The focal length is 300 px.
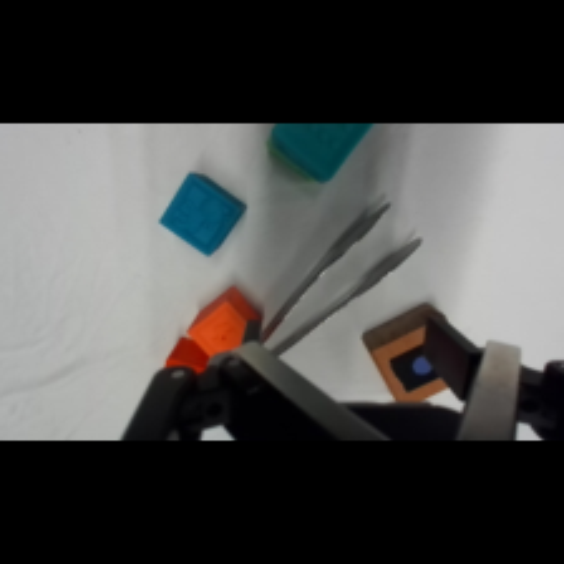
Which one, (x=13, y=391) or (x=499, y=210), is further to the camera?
(x=13, y=391)

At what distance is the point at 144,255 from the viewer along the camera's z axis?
33.8 centimetres

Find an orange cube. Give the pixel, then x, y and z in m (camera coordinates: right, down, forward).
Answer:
(227, 321), at (-0.056, 0.036, 0.309)

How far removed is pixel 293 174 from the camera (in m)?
0.32

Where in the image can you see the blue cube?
(202,212)

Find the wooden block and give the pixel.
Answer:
[421,358]

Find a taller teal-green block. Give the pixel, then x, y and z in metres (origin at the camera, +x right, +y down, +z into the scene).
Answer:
(318, 144), at (0.025, -0.100, 0.215)

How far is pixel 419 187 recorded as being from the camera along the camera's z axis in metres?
0.32

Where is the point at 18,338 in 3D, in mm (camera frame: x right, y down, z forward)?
(-315, 63, 362)

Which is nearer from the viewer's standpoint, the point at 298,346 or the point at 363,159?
the point at 363,159

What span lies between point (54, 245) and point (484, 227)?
18.62 inches

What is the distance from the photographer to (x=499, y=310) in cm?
35.9

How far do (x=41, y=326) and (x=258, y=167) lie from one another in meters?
0.31

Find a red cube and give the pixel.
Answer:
[182,356]

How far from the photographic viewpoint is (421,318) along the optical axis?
1.100 feet

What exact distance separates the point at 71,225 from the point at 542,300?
21.24 inches

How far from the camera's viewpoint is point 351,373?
0.38 meters

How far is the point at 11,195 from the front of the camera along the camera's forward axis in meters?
0.32

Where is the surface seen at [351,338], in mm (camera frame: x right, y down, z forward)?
(82, 64, 366)

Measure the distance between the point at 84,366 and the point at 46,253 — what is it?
14.1cm

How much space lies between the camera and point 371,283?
34.1 cm
